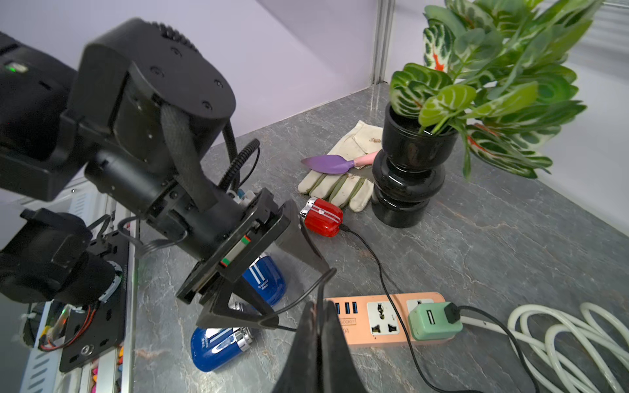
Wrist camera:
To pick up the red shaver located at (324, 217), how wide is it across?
Best guess: 6.7 cm.
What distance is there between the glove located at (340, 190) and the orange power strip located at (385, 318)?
My estimate is 21.9 cm.
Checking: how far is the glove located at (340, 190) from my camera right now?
Roughly 42.8 cm.
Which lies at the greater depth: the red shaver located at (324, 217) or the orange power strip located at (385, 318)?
The red shaver sits farther back.
